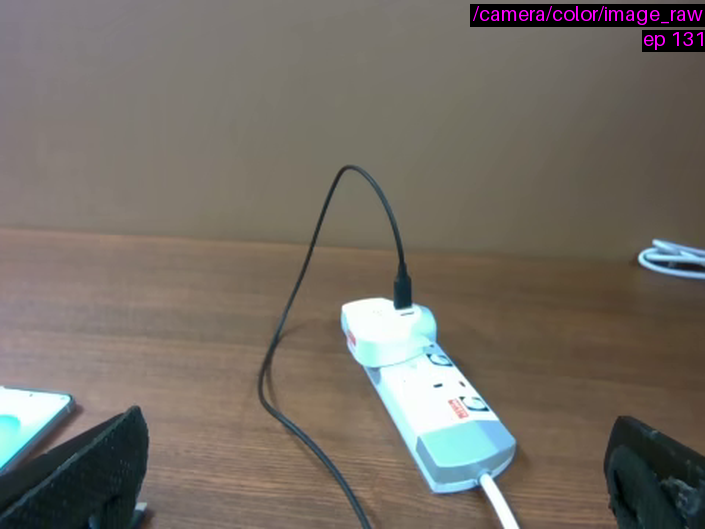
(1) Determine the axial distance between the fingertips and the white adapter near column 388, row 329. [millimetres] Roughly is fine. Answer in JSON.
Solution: {"value_mm": 239}
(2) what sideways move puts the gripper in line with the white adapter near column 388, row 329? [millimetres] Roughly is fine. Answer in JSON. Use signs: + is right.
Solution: {"right_mm": 7}
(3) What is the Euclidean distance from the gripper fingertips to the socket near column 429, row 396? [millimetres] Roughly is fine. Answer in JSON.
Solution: {"value_mm": 260}
